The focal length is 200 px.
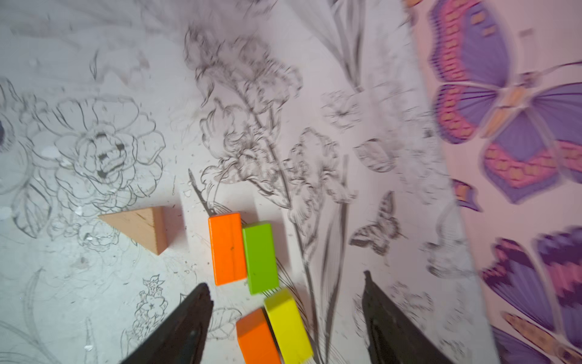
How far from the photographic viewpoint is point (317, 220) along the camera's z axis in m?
0.260

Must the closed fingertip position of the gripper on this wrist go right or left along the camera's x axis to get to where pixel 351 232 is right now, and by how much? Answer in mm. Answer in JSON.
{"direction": "right", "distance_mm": 88}

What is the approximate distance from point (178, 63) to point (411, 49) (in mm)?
355

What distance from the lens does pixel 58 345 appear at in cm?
17.6

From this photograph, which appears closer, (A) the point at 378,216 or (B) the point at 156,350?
(B) the point at 156,350

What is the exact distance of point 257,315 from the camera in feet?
0.713

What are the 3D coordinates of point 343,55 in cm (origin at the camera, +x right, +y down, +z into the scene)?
(8.4, -16.5, 29.6)

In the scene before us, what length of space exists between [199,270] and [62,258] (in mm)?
115

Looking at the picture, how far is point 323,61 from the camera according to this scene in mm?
285

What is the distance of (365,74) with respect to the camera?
0.305 meters

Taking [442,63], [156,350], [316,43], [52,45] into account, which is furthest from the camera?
[442,63]

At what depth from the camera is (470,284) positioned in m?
0.326

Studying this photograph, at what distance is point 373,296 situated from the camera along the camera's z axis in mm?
85

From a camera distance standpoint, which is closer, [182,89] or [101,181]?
[101,181]

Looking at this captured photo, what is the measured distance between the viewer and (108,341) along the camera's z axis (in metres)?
0.186

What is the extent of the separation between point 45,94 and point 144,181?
11.3 cm

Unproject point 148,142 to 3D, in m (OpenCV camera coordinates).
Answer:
(-0.142, -0.034, 0.212)

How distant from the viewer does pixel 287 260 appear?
244 mm

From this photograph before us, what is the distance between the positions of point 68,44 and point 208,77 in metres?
0.130

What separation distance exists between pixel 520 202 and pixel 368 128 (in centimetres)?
23.4

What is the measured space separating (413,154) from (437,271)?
0.168m

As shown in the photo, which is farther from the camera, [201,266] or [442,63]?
[442,63]

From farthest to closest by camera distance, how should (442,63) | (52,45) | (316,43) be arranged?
(442,63) > (316,43) > (52,45)

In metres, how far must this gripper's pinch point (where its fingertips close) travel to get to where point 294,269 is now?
0.159

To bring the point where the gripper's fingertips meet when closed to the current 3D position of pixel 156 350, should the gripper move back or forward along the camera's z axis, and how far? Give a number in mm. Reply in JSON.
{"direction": "back", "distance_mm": 34}

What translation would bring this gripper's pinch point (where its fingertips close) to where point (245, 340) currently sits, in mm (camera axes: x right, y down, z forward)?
(-39, 95, 102)

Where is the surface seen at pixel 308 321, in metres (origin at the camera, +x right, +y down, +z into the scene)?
(0.027, 0.159, 0.245)
